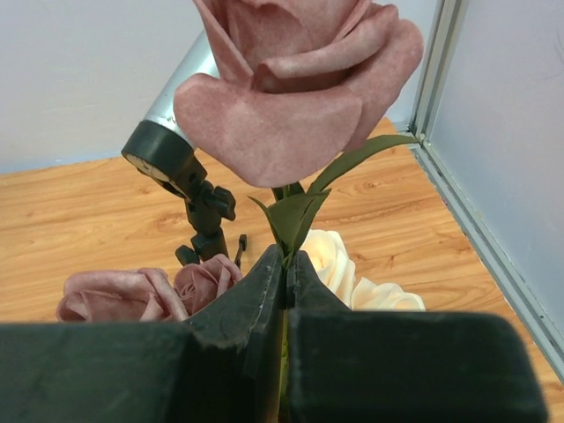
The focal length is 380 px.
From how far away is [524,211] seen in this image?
0.446 metres

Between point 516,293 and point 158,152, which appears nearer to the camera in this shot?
point 158,152

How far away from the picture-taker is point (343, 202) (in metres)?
0.509

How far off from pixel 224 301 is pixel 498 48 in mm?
494

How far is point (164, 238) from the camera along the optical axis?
48.2cm

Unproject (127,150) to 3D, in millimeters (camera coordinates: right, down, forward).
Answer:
(-78, -31, 195)

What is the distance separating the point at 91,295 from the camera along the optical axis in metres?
0.131

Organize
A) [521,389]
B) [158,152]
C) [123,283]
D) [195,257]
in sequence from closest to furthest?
[521,389] < [123,283] < [158,152] < [195,257]

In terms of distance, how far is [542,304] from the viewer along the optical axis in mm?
442

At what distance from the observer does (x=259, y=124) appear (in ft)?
0.273

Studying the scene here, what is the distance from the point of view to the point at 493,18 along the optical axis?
1.435ft

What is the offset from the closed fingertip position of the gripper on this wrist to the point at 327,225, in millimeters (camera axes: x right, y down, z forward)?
(56, 0, 333)

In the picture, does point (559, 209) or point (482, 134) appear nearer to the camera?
point (559, 209)

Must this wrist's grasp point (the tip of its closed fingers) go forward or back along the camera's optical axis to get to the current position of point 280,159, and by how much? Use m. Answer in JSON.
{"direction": "back", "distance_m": 0.062}

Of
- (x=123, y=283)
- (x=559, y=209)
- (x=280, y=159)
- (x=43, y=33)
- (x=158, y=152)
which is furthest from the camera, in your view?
(x=43, y=33)

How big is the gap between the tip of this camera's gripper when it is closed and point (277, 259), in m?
0.022

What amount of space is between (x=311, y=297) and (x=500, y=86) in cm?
47.5

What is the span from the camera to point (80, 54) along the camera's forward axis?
0.486m

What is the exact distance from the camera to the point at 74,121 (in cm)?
55.0

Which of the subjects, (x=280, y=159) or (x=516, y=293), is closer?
(x=280, y=159)

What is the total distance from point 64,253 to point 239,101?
474mm

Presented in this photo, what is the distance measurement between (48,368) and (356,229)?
1.502 feet

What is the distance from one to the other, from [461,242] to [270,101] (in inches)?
17.20

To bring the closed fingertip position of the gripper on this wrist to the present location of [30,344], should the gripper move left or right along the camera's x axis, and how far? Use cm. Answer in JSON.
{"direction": "left", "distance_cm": 2.5}

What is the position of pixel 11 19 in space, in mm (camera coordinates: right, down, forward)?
(-310, -221, 448)

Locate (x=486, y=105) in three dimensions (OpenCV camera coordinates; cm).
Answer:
(27.0, -14.0, 48.2)

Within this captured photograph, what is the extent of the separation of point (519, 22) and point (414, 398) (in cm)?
50.0
